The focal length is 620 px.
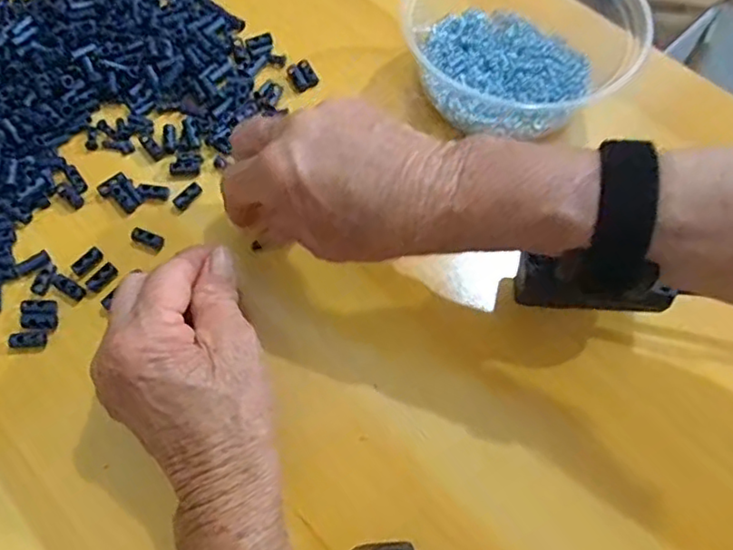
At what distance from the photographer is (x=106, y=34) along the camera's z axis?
39.9 cm

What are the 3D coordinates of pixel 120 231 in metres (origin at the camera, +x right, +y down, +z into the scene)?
(-0.144, -0.025, 0.349)

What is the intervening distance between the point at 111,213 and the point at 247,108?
107mm

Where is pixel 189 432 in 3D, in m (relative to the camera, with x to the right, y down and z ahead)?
(-0.074, 0.065, 0.248)

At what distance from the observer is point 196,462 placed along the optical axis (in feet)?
0.818

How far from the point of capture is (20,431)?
0.298m

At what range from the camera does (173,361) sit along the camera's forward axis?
251mm

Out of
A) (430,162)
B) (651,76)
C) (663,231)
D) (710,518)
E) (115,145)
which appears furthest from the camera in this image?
(651,76)

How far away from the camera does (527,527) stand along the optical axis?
0.296 metres

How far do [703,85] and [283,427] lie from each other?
1.120 ft

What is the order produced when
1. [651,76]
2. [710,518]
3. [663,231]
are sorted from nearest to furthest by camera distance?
[663,231], [710,518], [651,76]

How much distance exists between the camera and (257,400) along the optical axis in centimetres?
26.3

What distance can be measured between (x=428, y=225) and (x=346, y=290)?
3.78 inches

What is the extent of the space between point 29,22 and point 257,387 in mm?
319

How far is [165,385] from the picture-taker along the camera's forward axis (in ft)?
0.812

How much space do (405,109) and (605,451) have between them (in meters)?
0.231

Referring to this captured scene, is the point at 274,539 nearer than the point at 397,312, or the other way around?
the point at 274,539

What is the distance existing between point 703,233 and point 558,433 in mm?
126

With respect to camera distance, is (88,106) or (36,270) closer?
(36,270)

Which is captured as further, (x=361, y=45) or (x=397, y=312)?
(x=361, y=45)

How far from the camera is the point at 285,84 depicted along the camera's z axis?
1.308 feet

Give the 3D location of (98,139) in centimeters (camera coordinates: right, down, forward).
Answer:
(-16.9, -8.5, 37.5)

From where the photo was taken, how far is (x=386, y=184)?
10.45 inches
